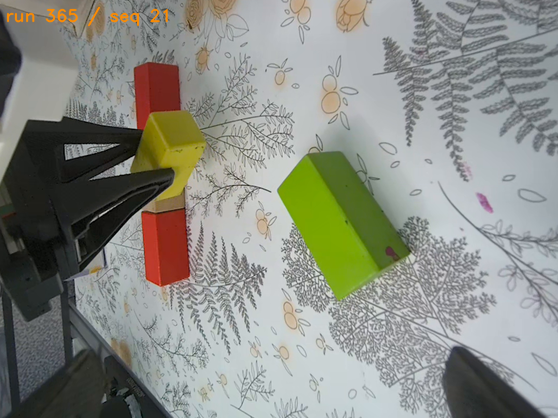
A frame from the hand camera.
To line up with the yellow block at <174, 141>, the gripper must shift left.
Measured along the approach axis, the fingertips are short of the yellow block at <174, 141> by 6 in.
